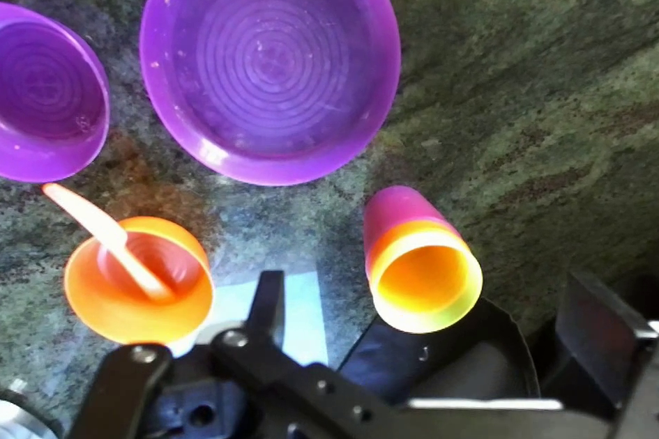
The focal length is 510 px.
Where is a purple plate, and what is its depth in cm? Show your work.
Pixel: (273, 55)
Edges: (146, 84), (397, 84)
Size in the image = 397 - 146 = 251 px
Actual size ≈ 18.4 cm
Distance = focal length * actual size / size in the image = 510 * 18.4 / 251 = 37.4 cm
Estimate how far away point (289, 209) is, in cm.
45.0
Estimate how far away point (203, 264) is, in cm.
41.6
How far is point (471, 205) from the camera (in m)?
0.461
